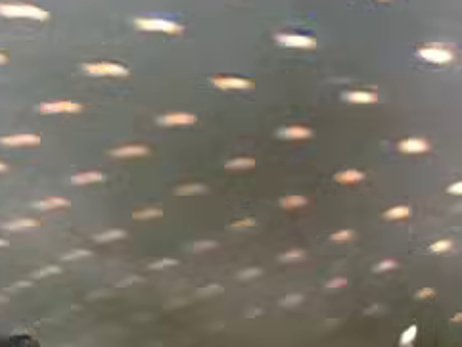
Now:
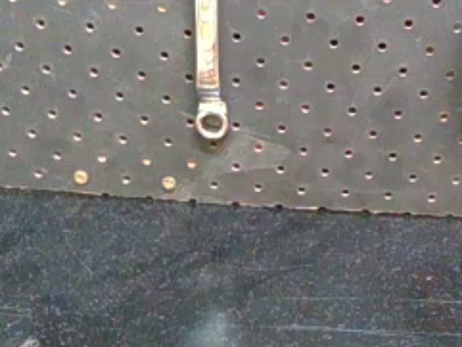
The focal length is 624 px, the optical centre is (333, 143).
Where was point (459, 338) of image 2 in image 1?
out of view
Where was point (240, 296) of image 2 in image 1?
out of view
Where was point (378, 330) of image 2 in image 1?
out of view
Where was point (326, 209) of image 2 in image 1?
out of view
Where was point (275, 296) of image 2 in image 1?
out of view
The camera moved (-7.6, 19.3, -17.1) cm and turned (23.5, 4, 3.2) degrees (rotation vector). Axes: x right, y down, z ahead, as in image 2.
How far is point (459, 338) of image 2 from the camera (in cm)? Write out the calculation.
Same point in image 1: out of view, so can't triangulate
Depth ≈ 29.8 cm
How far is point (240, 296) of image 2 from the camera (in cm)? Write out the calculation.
Same point in image 1: out of view, so can't triangulate
Depth ≈ 31.3 cm
